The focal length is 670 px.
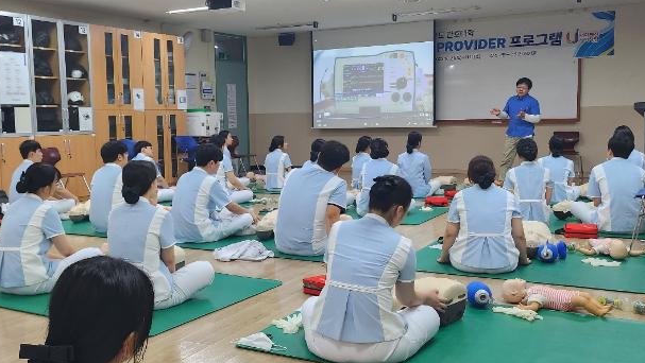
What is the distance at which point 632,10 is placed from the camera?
11.0 m

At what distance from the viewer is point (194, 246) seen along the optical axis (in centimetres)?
587

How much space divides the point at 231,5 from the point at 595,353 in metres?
7.01

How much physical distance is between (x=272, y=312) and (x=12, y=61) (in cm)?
591

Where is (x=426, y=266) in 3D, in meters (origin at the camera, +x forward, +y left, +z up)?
(5.04, -0.78, -0.64)

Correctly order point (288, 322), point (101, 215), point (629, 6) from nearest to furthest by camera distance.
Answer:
point (288, 322) → point (101, 215) → point (629, 6)

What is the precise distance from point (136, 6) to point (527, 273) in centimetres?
733

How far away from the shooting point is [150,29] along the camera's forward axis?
11220 mm

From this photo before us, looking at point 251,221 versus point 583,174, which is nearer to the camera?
point 251,221

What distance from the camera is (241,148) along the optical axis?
14.4 metres

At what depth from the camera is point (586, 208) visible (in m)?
6.41

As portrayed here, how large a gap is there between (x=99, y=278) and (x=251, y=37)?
1325 cm

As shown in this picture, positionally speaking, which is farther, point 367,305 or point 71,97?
point 71,97

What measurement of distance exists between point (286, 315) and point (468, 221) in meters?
1.58

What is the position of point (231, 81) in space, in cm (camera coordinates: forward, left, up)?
(1373, 190, 208)

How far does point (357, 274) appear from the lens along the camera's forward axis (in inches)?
117

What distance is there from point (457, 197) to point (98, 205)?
3403mm

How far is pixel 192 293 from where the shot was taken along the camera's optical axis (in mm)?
4201

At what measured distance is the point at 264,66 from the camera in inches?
557

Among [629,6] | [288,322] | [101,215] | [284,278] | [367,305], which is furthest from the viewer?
[629,6]

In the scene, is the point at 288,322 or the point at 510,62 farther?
the point at 510,62

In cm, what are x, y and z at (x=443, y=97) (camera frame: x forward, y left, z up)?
(1244, -223, 156)

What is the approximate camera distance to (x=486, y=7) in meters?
10.8
